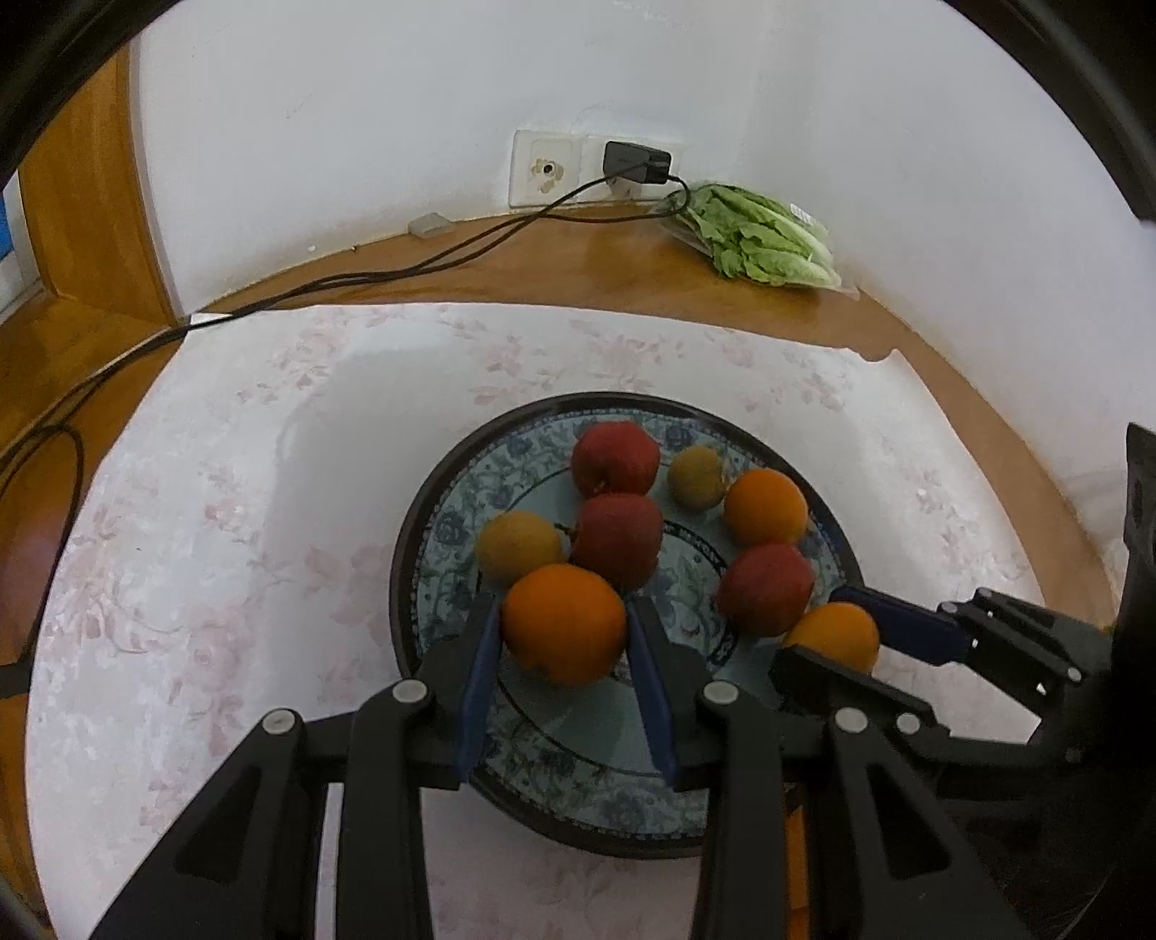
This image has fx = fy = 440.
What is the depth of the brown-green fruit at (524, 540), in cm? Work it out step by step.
Actual size ≈ 2.6 cm
Edges: (477, 561), (554, 528)
Size in pixels = √((554 − 477)² + (561 − 528)²) = 84 px
Depth = focal length × actual size / size in pixels = 440 × 2.6 / 84 = 13.6 cm
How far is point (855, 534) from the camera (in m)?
0.189
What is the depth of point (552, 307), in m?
0.275
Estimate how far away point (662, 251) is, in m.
0.378
